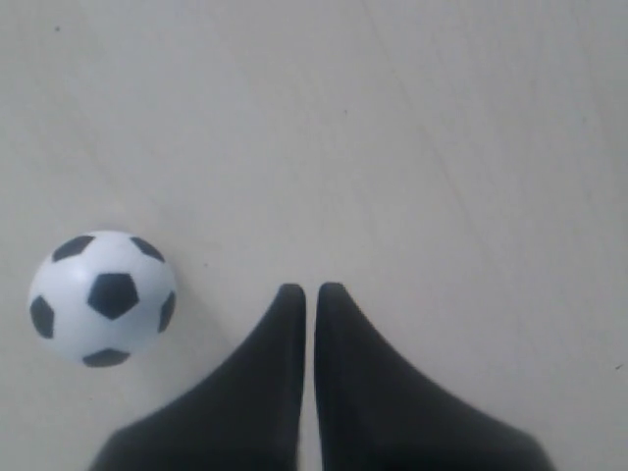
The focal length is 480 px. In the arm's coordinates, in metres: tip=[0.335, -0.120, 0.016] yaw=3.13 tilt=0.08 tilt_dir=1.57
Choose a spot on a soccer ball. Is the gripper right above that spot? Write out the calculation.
Soccer ball: pixel (103, 291)
Going straight down, the gripper lands at: (317, 276)
Error right in the picture ≈ -0.049 m
Error up in the picture ≈ 0.015 m, ignoring height (the point only appears below the landing spot because of the viewpoint)
Picture right, in the arm's axes = (cos(yaw), sin(yaw)) = (cos(3.13), sin(3.13)) = (-1.000, 0.012)
Picture up, in the arm's axes = (-sin(yaw), cos(yaw)) = (-0.012, -1.000)
Move = error right * picture right + error up * picture up = -0.049 * (-1.000, 0.012) + 0.015 * (-0.012, -1.000) = (0.049, -0.016) m
Target = tip + move = (0.335, -0.120) + (0.049, -0.016) = (0.384, -0.136) m
Distance to move = sqrt(0.049^2 + (-0.016)^2) = 0.052 m
Lined up (within 0.02 m)? 0.052 >= 0.02, so no
